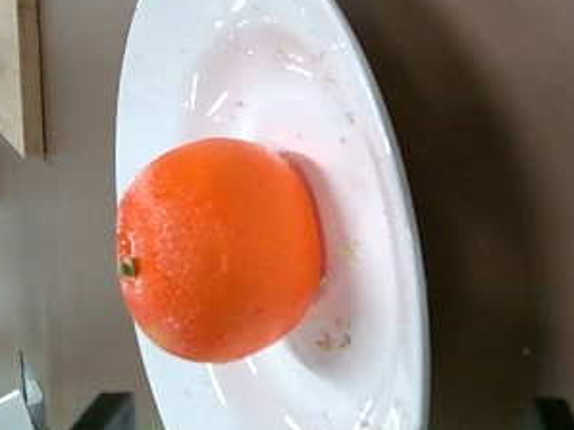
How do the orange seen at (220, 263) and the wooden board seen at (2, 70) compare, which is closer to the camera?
The orange
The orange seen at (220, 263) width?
6.6 cm
